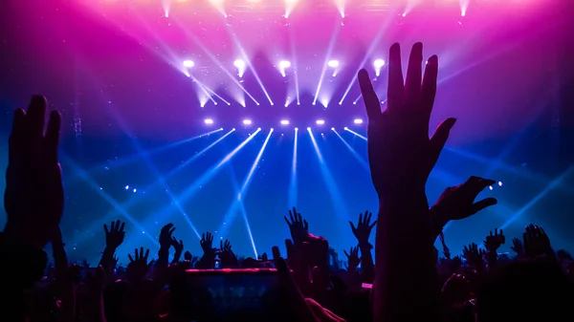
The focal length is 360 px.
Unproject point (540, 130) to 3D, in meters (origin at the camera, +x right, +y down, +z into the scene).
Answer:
(9.47, -1.15, 13.30)

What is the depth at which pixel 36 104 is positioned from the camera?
1.14 m

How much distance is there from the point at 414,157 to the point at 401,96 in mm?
200

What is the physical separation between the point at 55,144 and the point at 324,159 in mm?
15922

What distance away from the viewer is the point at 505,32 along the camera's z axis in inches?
356

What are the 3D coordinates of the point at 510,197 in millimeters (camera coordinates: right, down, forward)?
(9560, 1556, 15211)

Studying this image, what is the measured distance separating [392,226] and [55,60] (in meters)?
10.6

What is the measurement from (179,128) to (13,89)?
608cm

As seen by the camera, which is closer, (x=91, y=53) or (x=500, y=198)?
(x=91, y=53)

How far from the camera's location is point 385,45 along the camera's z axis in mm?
9555

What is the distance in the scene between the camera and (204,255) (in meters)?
4.84

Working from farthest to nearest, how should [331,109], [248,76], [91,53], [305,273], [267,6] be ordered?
[331,109]
[248,76]
[91,53]
[267,6]
[305,273]

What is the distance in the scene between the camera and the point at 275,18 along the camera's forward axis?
324 inches

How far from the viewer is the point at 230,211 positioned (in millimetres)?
17531

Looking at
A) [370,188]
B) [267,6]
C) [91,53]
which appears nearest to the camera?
[267,6]

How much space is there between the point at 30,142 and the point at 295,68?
10.0m

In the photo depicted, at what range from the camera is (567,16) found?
27.2ft

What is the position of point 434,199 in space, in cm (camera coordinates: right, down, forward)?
(717, 186, 1725)

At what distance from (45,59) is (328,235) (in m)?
13.2

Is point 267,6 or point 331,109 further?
point 331,109

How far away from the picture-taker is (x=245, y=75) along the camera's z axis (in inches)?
438

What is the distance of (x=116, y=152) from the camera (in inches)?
612
